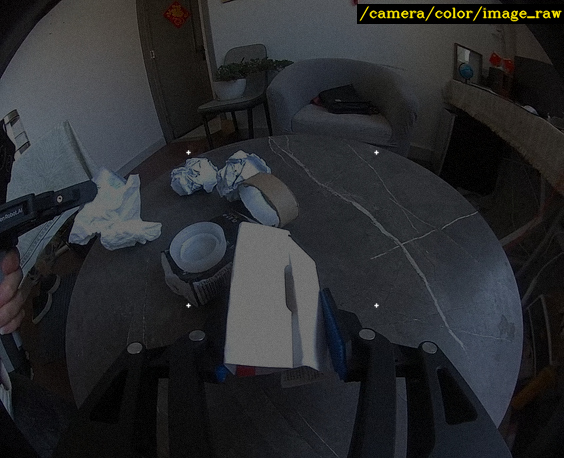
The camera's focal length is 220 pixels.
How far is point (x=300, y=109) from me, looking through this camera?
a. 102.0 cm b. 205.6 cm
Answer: a
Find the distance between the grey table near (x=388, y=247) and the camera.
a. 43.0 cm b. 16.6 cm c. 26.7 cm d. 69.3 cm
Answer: b
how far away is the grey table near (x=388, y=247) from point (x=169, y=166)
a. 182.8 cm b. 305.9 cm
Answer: a
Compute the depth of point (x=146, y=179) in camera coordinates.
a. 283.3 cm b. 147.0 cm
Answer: b
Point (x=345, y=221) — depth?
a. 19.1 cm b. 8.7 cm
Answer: a
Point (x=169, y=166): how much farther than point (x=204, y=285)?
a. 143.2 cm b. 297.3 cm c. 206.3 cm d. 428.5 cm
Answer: a
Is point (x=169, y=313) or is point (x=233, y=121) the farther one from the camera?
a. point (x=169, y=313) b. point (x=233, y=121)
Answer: b
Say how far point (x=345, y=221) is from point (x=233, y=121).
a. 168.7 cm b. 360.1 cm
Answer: a
